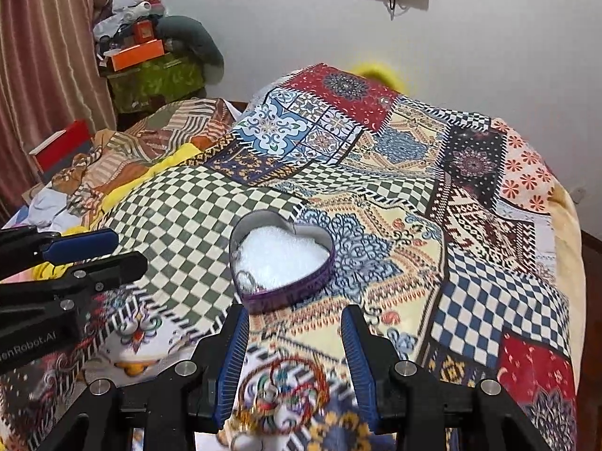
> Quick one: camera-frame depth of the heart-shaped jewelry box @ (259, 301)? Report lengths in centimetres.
24.6 cm
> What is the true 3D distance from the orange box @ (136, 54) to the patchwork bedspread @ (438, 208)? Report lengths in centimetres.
153.0 cm
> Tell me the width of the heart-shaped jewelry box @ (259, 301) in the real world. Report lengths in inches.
3.9 in
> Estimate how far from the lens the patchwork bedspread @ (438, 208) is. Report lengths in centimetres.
36.9 cm
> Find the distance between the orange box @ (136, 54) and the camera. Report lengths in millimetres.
1105 mm
